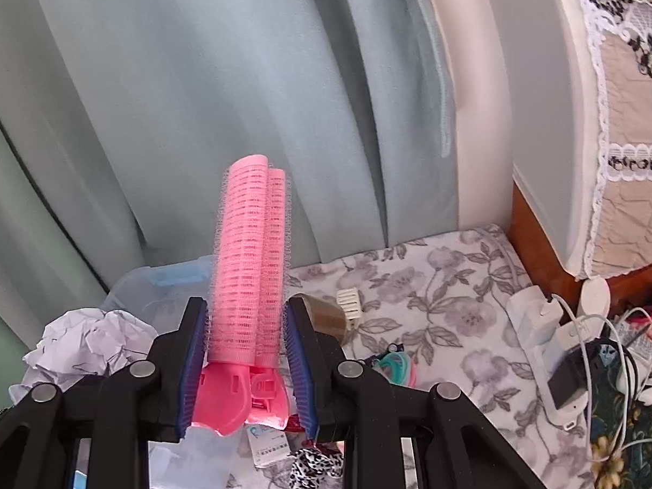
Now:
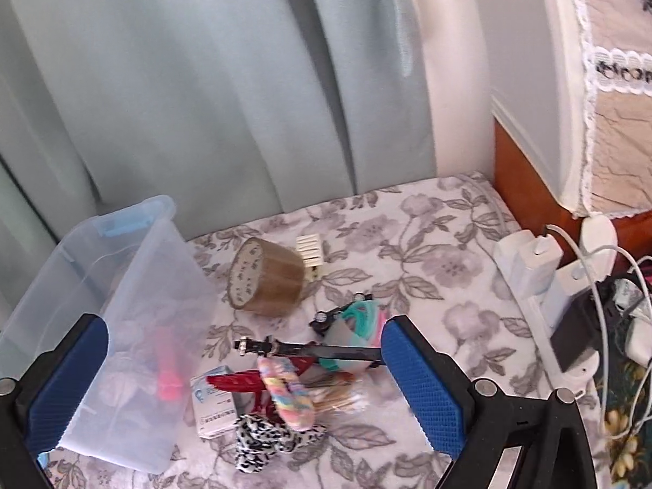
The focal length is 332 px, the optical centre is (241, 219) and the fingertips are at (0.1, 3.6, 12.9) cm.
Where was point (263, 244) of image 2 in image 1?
[311, 301]
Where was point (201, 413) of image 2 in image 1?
[257, 446]
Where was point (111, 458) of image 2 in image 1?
[168, 487]
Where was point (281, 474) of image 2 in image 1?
out of view
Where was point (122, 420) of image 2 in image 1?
[178, 453]
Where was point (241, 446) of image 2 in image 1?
[299, 474]
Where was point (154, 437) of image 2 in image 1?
[209, 467]
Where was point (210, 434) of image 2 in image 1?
[265, 464]
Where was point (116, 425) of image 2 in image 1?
[172, 458]
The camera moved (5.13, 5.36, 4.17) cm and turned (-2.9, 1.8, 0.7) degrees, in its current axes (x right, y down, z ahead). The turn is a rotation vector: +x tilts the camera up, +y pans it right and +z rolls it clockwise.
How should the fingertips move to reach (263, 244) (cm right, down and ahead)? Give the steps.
Match in image 1: (311, 301)
Lens distortion: too large to triangulate
Estimated depth ≈ 35.6 cm
Right of the camera = (x - centre x) · depth / focal length = (263 - 241) · 35.6 / 332 = 2.4 cm
Down from the camera = (y - centre y) · depth / focal length = (244 - 219) · 35.6 / 332 = 2.7 cm
Offset = (right, down, depth) - fingertips = (2.4, 2.7, 35.6) - (0.1, 3.6, 12.9) = (2.3, -0.9, 22.7) cm
Would closing now pinch that exact spot? no
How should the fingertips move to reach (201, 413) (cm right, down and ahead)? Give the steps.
Match in image 1: (257, 446)
Lens distortion: too large to triangulate
Estimated depth ≈ 29.1 cm
Right of the camera ≈ -4.0 cm
Down from the camera ≈ 19.5 cm
Offset = (right, down, depth) - fingertips = (-4.0, 19.5, 29.1) - (0.1, 3.6, 12.9) = (-4.1, 15.9, 16.2) cm
Would closing now pinch that exact spot? no
